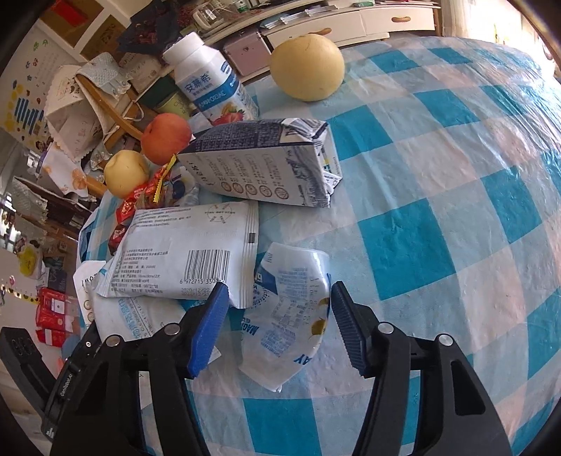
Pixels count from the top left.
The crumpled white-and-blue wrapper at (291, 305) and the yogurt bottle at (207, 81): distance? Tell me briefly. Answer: About 20.8 centimeters, straight-line.
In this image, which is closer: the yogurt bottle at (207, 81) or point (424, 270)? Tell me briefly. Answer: The closer one is point (424, 270).
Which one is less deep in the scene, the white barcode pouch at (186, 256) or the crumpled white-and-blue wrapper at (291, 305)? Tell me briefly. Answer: The crumpled white-and-blue wrapper, by the look of it.
